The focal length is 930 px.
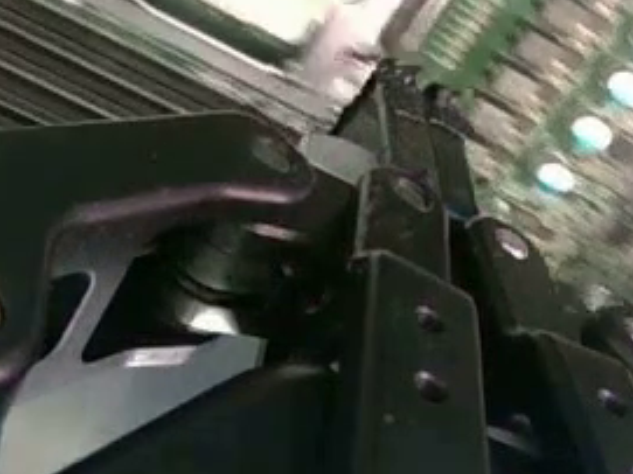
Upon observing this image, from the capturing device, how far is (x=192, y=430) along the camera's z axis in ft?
0.249

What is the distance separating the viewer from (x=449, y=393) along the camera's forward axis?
0.273 feet

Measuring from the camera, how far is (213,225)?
0.104m

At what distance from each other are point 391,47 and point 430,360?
141 mm

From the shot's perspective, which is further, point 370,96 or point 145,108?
point 145,108

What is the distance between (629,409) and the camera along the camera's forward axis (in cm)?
9.3

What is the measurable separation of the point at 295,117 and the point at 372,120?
8.5 centimetres

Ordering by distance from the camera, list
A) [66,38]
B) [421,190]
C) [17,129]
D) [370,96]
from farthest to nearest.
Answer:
[66,38]
[370,96]
[421,190]
[17,129]

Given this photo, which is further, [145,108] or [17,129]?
[145,108]

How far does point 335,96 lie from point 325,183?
10.6 cm

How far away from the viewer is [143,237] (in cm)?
9.7

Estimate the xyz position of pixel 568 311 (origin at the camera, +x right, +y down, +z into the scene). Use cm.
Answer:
(3.1, 0.9, 11.5)

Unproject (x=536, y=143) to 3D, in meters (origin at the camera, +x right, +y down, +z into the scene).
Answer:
(0.056, -0.024, 0.233)

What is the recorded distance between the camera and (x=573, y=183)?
0.239 m

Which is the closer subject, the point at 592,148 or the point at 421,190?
the point at 421,190

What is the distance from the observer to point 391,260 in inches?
3.89

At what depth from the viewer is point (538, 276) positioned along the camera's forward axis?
0.120m

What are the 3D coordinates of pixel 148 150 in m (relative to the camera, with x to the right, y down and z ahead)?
(-0.018, -0.009, 0.100)

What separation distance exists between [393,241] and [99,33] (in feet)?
0.444

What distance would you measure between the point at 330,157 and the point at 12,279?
0.203 ft

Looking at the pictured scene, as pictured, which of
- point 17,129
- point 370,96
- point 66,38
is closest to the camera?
point 17,129

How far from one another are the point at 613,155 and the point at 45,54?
0.143 metres

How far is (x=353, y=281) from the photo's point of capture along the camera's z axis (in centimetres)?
9.8
